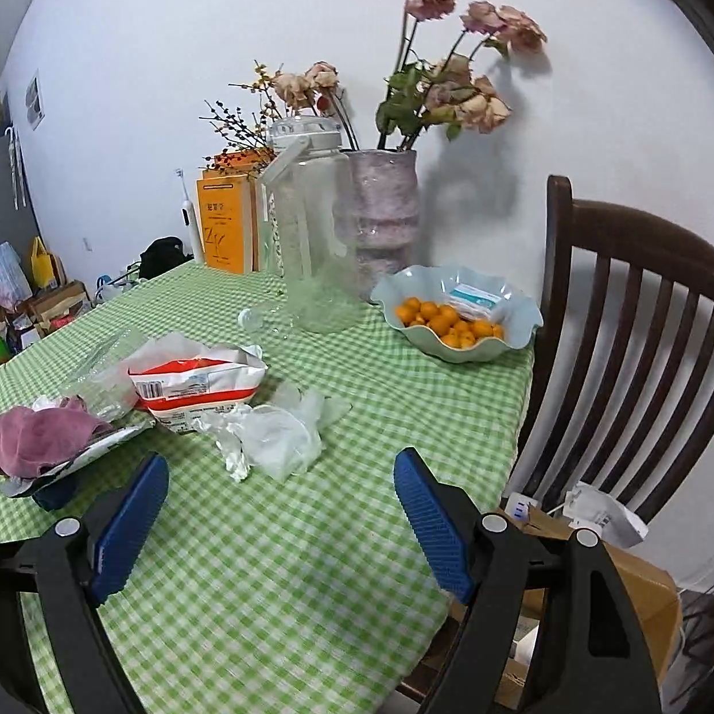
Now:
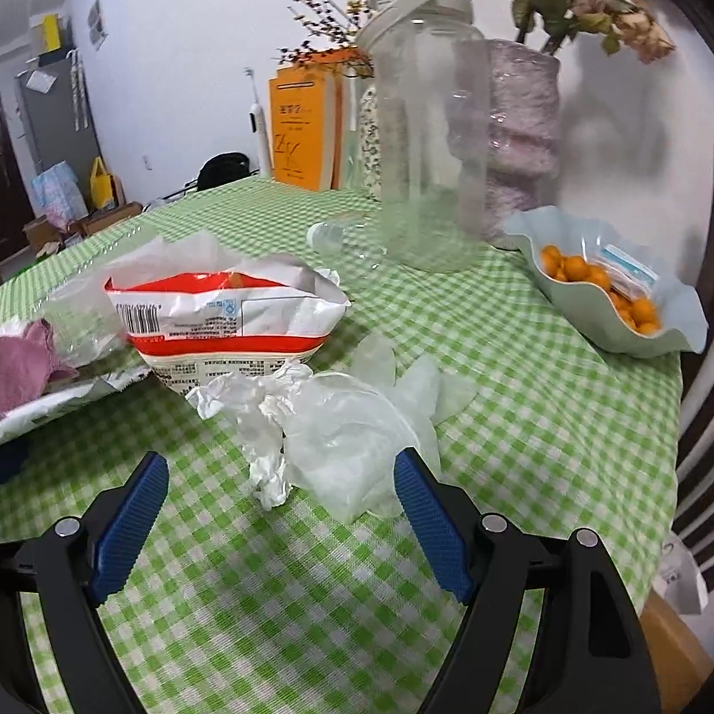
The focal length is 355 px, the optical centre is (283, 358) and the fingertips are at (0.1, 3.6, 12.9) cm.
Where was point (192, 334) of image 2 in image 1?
[181, 395]
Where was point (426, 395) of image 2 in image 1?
[313, 409]
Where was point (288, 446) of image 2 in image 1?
[244, 446]
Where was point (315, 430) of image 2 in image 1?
[257, 434]
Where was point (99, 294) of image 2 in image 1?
[121, 378]
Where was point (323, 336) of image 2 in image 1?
[255, 387]
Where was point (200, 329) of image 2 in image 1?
[185, 392]
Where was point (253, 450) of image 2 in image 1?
[227, 448]
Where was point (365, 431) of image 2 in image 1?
[281, 430]
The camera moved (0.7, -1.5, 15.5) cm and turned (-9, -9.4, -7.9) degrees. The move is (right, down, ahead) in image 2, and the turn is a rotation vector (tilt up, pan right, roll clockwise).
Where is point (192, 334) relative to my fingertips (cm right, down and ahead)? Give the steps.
Same point in image 1: (181, 395)
Lens distortion: too large to triangulate
Depth by eye ≈ 19.5 cm
Right of the camera = (x − centre x) × depth / focal length = (192 − 283) × 19.5 / 355 = -5.0 cm
Down from the camera = (y − centre y) × depth / focal length = (334 − 358) × 19.5 / 355 = -1.3 cm
Offset = (right, down, depth) − fingertips = (-5.0, -1.3, 19.5) − (0.1, 3.6, 12.9) = (-5.1, -4.9, 6.6) cm
Between the fingers? no
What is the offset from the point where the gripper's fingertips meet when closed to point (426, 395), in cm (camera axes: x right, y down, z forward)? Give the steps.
Same point in image 1: (313, 409)
Lens distortion: too large to triangulate
Depth by eye ≈ 16.7 cm
Right of the camera ≈ 7.2 cm
Down from the camera ≈ 1.8 cm
Offset = (right, down, depth) − fingertips = (7.2, 1.8, 16.7) − (0.1, 3.6, 12.9) = (7.1, -1.8, 3.8) cm
Between the fingers? no
